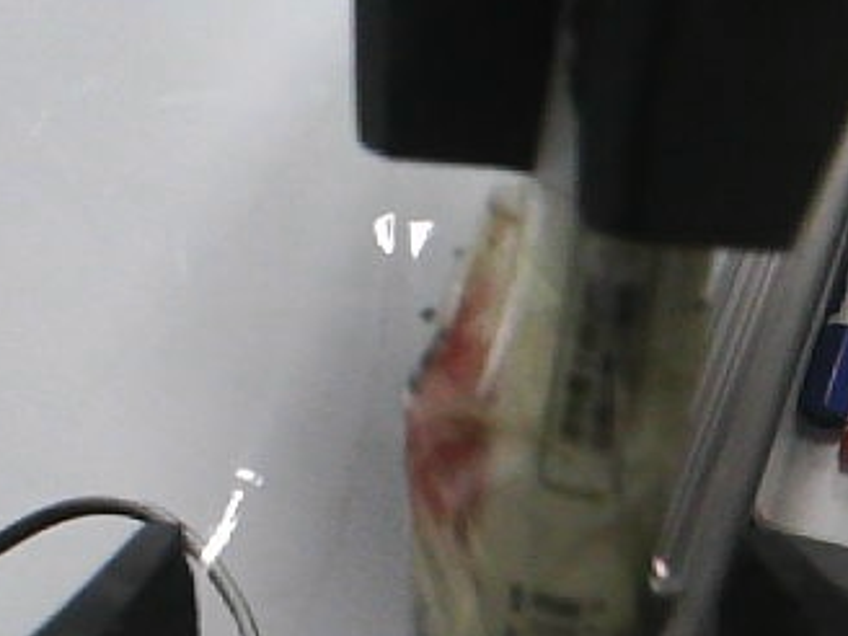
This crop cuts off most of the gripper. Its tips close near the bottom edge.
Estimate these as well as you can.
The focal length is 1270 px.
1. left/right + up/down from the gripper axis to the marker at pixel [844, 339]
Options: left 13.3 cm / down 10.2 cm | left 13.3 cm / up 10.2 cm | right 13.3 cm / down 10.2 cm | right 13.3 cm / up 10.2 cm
right 13.3 cm / down 10.2 cm
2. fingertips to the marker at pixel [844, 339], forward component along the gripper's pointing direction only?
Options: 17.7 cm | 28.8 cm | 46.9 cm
28.8 cm
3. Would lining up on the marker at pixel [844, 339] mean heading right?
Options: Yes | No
Yes
